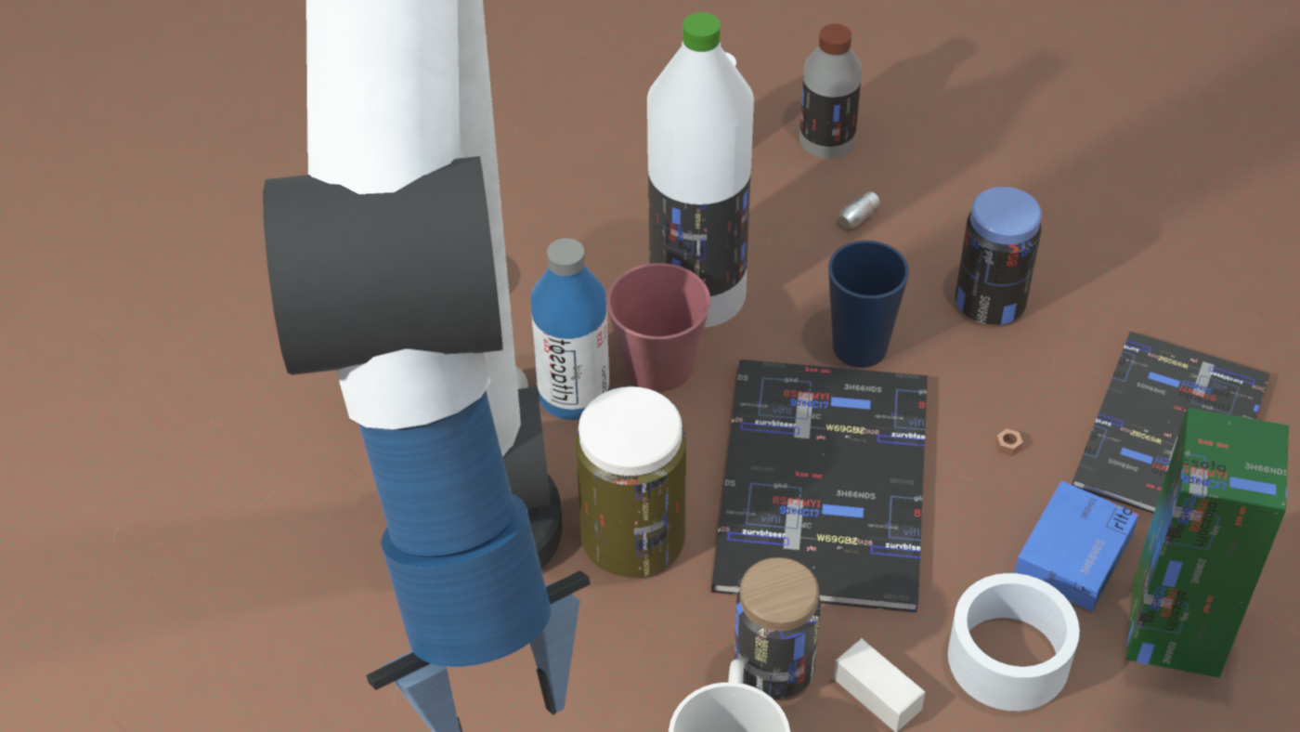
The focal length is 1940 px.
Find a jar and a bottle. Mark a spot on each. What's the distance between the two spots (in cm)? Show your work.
Jar: at (631, 481), depth ≈ 147.3 cm
Bottle: at (569, 333), depth ≈ 159.6 cm
Difference in the image plane ≈ 12.6 cm
Depth difference = 159.6 - 147.3 = 12.3 cm
Total distance = √(difference in the image plane² + depth difference²) = √(12.6² + 12.3²) = 17.6 cm
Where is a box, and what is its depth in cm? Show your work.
Pixel: (1077, 544)
Opposite edges: (1037, 523), (1116, 564)
Span in pixels = √((1116 - 1037)² + (564 - 523)²) = 89 px
Actual span ≈ 7.0 cm
Distance = focal length × actual span / span in pixels = 1940 × 7.0 / 89 = 152.6 cm
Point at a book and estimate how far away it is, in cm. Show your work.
Pixel: (826, 480)
Opposite edges: (725, 475), (922, 494)
Span in pixels = √((922 - 725)² + (494 - 475)²) = 198 px
Actual span ≈ 16.4 cm
Distance = focal length × actual span / span in pixels = 1940 × 16.4 / 198 = 160.7 cm
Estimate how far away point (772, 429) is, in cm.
165.7
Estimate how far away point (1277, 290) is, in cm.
177.4
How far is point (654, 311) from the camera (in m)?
1.72
